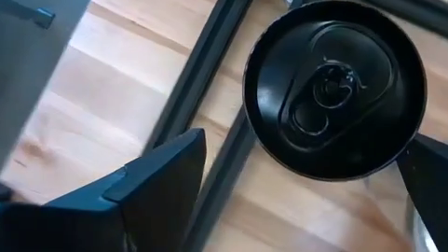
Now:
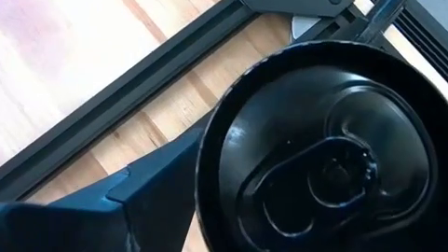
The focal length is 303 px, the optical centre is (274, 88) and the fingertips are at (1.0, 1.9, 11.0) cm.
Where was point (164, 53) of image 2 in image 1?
[195, 61]
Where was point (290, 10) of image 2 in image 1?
out of view
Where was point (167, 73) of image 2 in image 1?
[204, 75]
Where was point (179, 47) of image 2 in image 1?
[203, 50]
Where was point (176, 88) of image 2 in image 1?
[216, 84]
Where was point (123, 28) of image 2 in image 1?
[154, 57]
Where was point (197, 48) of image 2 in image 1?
[218, 44]
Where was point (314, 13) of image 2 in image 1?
out of view
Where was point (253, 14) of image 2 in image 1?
out of view
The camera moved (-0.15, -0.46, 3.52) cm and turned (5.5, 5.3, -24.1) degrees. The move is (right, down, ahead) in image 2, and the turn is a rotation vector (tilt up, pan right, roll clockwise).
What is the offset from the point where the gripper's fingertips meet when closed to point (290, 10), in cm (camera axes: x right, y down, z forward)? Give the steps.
Same point in image 1: out of view, so can't triangulate
Estimated depth ≈ 20.4 cm
Right of the camera = (x - centre x) × depth / focal length = (290 - 274) × 20.4 / 303 = 1.1 cm
Down from the camera = (y - centre y) × depth / focal length = (10 - 88) × 20.4 / 303 = -5.3 cm
Offset = (right, down, depth) - fingertips = (1.1, -5.3, 20.4) - (1.0, 1.9, 11.0) = (0.1, -7.2, 9.4) cm
Would the fingertips close on that exact spot? no
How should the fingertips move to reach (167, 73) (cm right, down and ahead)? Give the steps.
Same point in image 1: (204, 75)
Lens distortion: small
Without the rotation = (204, 75) rotated by (-5.5, -5.3, 24.1) degrees = (181, 69)
Disparity in x = 181 - 167 = 14 px
Pixels from centre = 181 - 274 = -93 px
Depth = (focal length × move right - pixels from centre × move ahead) / disparity = (303 × (-0.15) - (-93) × 3.52) / 14 = (-45.45 - (-327.36)) / 14 = 281.91 / 14 = 20.1 cm
Right of the camera = (x - centre x) × depth / focal length = (167 - 274) × 20.1 / 303 = -7.1 cm
Down from the camera = (y - centre y) × depth / focal length = (73 - 88) × 20.1 / 303 = -1.0 cm
Offset = (right, down, depth) - fingertips = (-7.1, -1.0, 20.1) - (1.0, 1.9, 11.0) = (-8.1, -2.9, 9.1) cm
Would the fingertips close on that exact spot? no
